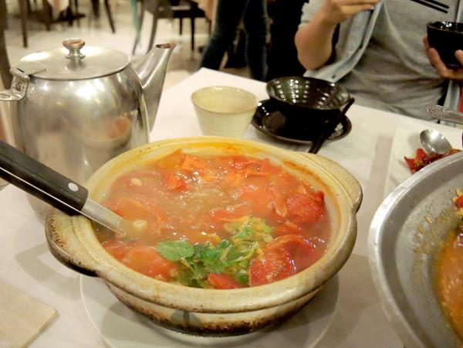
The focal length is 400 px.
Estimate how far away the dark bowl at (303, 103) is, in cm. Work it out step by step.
Edge pixels: (266, 90), (351, 97)
Real size ≈ 12.1 cm
Size in the image = sqrt((351 - 266)^2 + (97 - 90)^2) = 85 px
Depth = focal length * real size / size in the image = 400 * 12.1 / 85 = 56.9 cm
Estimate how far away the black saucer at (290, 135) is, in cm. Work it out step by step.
Edge pixels: (253, 117), (349, 133)
Real size ≈ 14.1 cm
Size in the image = sqrt((349 - 253)^2 + (133 - 117)^2) = 97 px
Depth = focal length * real size / size in the image = 400 * 14.1 / 97 = 58.1 cm
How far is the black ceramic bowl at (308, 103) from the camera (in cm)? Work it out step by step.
Edge pixels: (266, 91), (350, 97)
Real size ≈ 12.0 cm
Size in the image = sqrt((350 - 266)^2 + (97 - 91)^2) = 84 px
Depth = focal length * real size / size in the image = 400 * 12.0 / 84 = 57.1 cm
